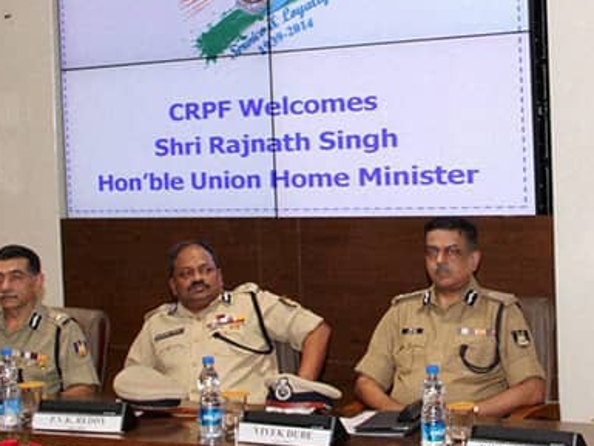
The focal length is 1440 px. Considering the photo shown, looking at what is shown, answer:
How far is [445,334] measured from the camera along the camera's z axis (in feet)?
15.2

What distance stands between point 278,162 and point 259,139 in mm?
136

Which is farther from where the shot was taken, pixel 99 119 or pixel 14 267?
pixel 99 119

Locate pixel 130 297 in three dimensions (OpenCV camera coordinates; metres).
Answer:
(-0.75, 0.34, 6.62)

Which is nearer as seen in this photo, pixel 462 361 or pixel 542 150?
pixel 462 361

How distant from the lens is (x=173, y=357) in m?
4.78

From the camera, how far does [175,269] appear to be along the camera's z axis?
4780mm

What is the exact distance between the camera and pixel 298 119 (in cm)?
613

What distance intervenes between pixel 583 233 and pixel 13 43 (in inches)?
119

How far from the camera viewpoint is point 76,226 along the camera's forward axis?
6.77 meters

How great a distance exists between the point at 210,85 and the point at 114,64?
0.55 meters

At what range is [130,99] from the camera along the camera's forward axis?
6.63 metres

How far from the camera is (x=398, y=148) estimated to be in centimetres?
585

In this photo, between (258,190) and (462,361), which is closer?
(462,361)

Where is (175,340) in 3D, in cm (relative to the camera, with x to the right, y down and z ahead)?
(-40, 39, 480)

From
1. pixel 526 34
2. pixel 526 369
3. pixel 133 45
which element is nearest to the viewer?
pixel 526 369

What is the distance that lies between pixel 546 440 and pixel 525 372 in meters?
1.37

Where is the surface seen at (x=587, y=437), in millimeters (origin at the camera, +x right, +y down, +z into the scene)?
(717, 532, 3516)

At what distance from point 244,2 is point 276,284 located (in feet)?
4.01

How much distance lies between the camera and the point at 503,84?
555 centimetres

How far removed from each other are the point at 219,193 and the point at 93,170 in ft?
2.37

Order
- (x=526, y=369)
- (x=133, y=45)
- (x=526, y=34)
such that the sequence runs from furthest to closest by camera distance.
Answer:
1. (x=133, y=45)
2. (x=526, y=34)
3. (x=526, y=369)

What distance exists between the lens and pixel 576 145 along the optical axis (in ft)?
17.4
